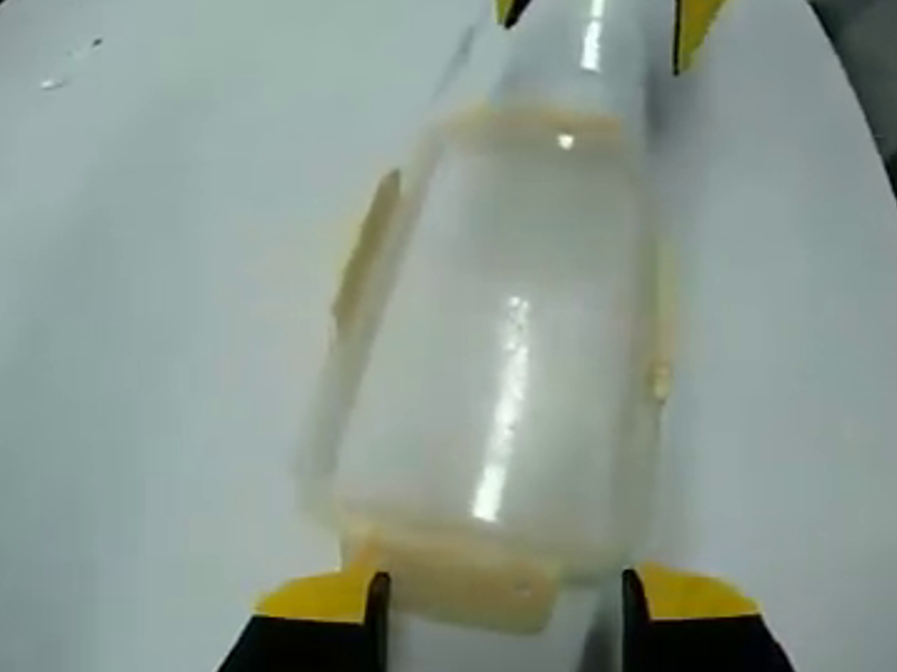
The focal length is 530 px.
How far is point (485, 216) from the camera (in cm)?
20.9
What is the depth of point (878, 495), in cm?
15.9
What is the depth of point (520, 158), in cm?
22.5
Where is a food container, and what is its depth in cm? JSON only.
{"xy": [480, 443], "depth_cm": 16.5}
